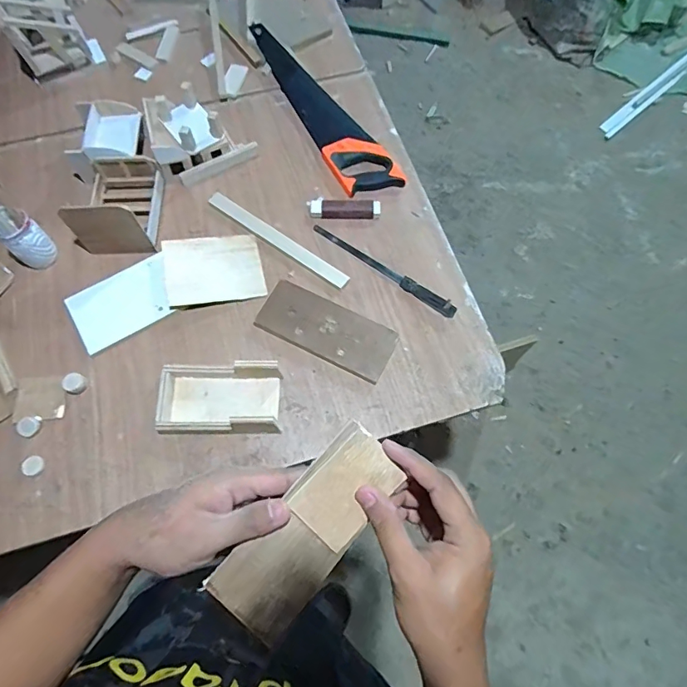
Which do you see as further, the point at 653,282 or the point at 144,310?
the point at 653,282

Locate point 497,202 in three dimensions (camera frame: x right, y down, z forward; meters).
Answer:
(0.599, -0.547, 1.802)

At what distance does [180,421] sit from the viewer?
71.4 cm

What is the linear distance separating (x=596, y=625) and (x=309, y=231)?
4.211 feet

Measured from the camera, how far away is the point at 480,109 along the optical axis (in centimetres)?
197.6

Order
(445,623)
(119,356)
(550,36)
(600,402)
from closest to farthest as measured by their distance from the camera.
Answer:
(445,623)
(119,356)
(600,402)
(550,36)

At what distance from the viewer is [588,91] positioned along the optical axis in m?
1.980

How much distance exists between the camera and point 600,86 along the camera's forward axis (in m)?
2.002

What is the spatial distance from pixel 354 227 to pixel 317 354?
261 millimetres

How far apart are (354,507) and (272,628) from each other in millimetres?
101

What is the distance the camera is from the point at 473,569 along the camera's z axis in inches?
11.58

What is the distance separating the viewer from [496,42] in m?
2.156

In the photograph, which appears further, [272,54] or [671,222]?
[671,222]

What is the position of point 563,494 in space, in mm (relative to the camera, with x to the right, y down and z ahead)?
(660, 453, 1393)

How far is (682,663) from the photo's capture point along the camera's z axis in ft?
3.985

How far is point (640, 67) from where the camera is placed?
6.757 ft

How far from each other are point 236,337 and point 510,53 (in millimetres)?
2111

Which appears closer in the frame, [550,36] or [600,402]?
[600,402]

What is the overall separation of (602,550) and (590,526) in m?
0.064

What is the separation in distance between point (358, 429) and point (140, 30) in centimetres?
117.6

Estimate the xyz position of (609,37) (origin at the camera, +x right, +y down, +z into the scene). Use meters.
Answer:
(1.167, -1.343, 2.040)

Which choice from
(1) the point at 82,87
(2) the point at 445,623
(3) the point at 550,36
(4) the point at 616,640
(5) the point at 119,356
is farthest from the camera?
(3) the point at 550,36

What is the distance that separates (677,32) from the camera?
210.7 cm
